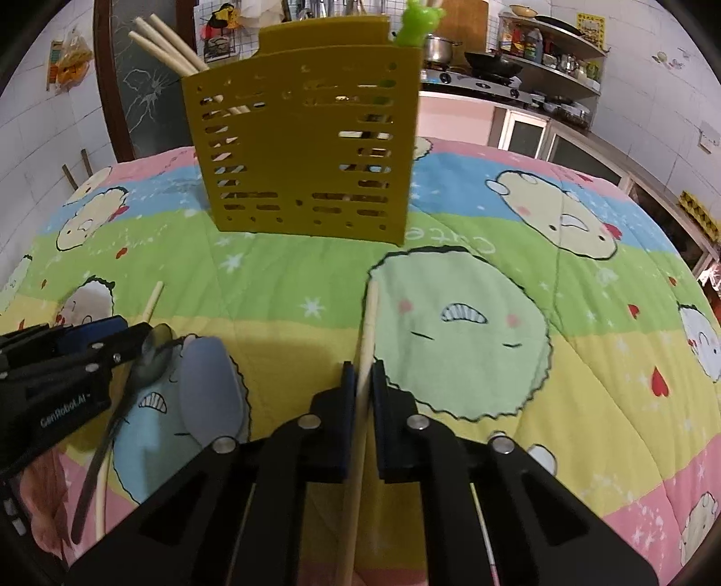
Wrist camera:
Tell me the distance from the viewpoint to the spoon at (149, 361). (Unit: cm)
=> 11.9
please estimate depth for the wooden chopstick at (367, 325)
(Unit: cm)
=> 13.9
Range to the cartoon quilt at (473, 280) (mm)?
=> 164
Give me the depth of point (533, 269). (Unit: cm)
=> 17.1
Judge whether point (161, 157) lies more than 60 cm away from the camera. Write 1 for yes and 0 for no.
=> 0
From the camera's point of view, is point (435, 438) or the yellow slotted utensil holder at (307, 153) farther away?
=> yellow slotted utensil holder at (307, 153)
